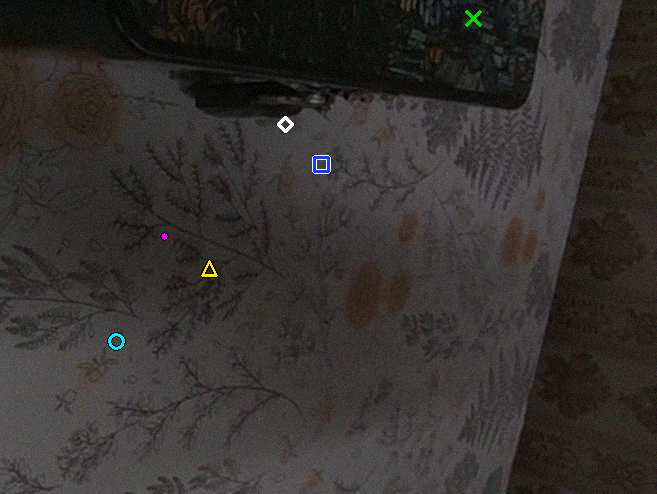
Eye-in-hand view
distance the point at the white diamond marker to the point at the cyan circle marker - 13.0 centimeters
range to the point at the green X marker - 29.3 centimeters
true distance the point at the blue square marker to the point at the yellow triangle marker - 9.0 centimeters
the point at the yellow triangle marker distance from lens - 32.1 centimeters
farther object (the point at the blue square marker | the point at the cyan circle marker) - the point at the blue square marker
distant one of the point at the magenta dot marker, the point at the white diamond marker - the point at the white diamond marker
